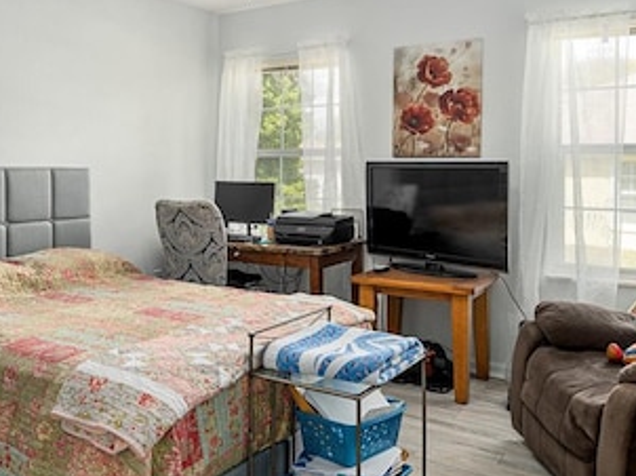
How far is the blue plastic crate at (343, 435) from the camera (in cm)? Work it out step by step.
Endpoints: (296, 419), (406, 407)
True size ≈ 37.5 cm
Size in pixels = √((406 - 296)² + (419 - 407)²) = 111 px
Focal length ≈ 630 px
Depth = focal length · true size / size in pixels = 630 · 37.5 / 111 = 212.8 cm
